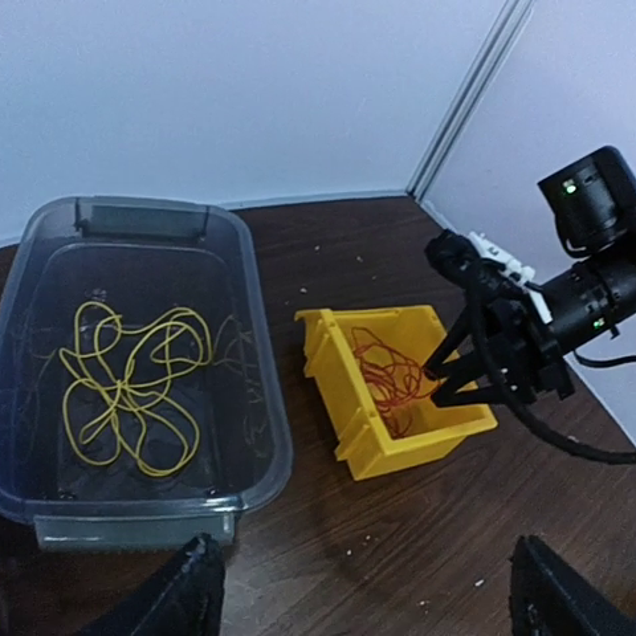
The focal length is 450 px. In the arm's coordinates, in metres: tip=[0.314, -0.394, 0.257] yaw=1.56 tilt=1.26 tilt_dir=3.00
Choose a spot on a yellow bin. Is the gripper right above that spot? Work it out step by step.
Yellow bin: pixel (411, 330)
Spot straight below the gripper: below the picture
Error right in the picture ≈ 0.121 m
Error up in the picture ≈ 0.301 m
Picture right, in the arm's axes = (cos(yaw), sin(yaw)) = (cos(1.56), sin(1.56)) = (0.011, 1.000)
Picture up, in the arm's axes = (-sin(yaw), cos(yaw)) = (-1.000, 0.011)
Move = error right × picture right + error up × picture up = 0.121 × (0.011, 1.000) + 0.301 × (-1.000, 0.011) = (-0.300, 0.124) m
Target = tip + move = (0.314, -0.394) + (-0.300, 0.124) = (0.014, -0.270) m
Distance to move = √((-0.300)² + 0.124²) = 0.325 m
Lined up (within 0.02 m)? 0.325 ≥ 0.02, so no
